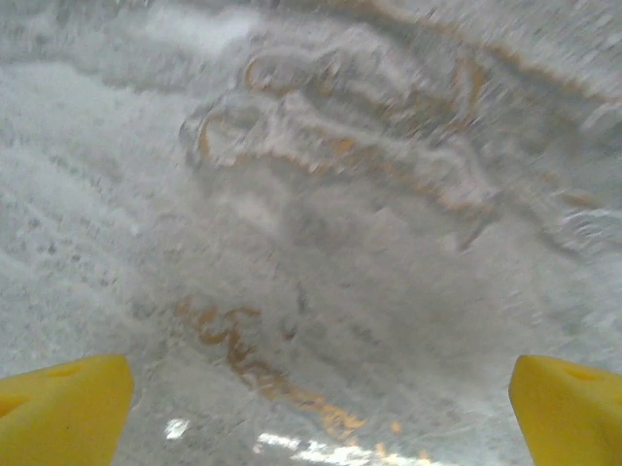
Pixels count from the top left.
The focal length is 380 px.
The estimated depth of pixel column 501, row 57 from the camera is 12.7 centimeters.
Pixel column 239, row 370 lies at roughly 12.4 centimeters from the camera.
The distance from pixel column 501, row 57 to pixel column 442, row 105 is 2.6 centimeters.
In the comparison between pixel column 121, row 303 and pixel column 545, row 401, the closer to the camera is pixel column 545, row 401.
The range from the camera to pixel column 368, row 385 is 12.5 centimeters.
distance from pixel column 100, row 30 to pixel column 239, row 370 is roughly 12.1 centimeters
